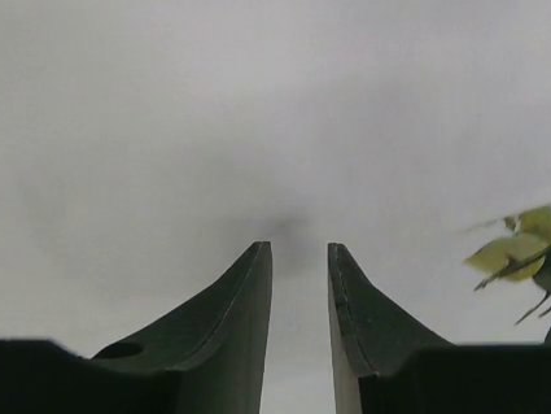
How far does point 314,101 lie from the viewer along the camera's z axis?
0.526 ft

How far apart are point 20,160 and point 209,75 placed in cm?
6.6

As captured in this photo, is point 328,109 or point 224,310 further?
point 328,109

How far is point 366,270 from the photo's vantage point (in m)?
0.176

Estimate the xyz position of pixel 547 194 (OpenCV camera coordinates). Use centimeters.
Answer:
(9.5, -0.4, 16.9)

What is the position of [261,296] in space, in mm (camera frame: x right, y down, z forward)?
(-3, 22, 126)

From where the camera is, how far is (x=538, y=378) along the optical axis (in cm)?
3.2

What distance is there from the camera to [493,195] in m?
0.169

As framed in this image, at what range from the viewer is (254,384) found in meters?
0.115

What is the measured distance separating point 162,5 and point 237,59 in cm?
2.7

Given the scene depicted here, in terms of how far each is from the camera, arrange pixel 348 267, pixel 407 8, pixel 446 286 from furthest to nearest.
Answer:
pixel 446 286, pixel 407 8, pixel 348 267

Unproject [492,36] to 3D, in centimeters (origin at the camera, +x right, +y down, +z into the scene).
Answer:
(6.8, -5.4, 15.3)

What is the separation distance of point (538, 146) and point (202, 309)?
12.8 centimetres

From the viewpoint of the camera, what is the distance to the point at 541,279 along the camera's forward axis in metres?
0.179

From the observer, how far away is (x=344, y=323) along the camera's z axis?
0.289ft

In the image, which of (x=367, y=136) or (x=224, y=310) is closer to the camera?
(x=224, y=310)

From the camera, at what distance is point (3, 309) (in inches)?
7.19

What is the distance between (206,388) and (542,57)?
147 millimetres

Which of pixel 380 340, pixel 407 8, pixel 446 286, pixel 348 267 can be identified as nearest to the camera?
pixel 380 340

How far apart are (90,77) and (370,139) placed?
8.9 cm

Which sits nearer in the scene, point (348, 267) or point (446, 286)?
point (348, 267)

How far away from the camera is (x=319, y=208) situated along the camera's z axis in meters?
0.171

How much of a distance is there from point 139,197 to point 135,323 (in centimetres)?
4.7
